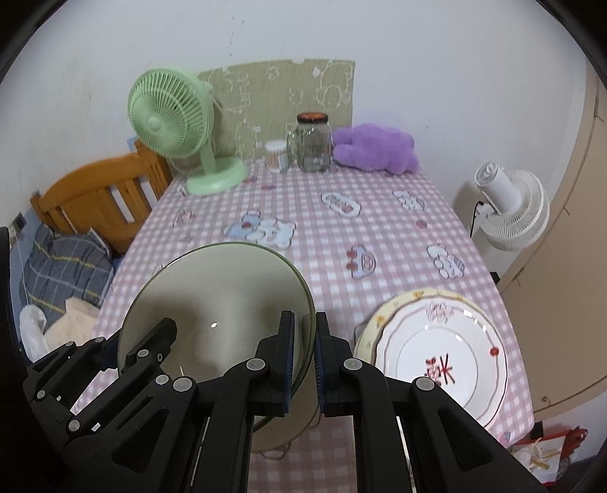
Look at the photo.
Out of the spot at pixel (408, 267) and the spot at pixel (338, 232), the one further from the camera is the spot at pixel (338, 232).
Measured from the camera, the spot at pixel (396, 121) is 52 centimetres away.
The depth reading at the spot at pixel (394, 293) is 31 centimetres.
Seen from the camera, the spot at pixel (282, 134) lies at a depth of 56 centimetres.
